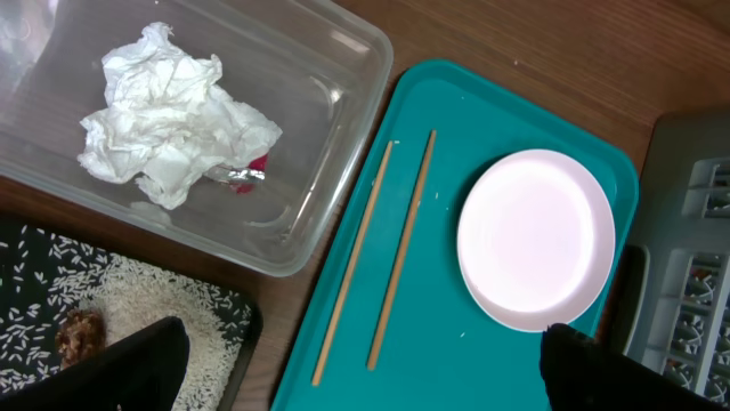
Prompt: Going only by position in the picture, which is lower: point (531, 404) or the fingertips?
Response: point (531, 404)

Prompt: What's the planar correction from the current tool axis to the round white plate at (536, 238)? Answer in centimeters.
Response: 18.2 centimeters to the right; 13.2 centimeters down

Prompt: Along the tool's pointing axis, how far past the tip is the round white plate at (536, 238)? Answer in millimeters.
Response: 270 millimeters

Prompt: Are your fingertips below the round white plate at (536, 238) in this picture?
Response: yes

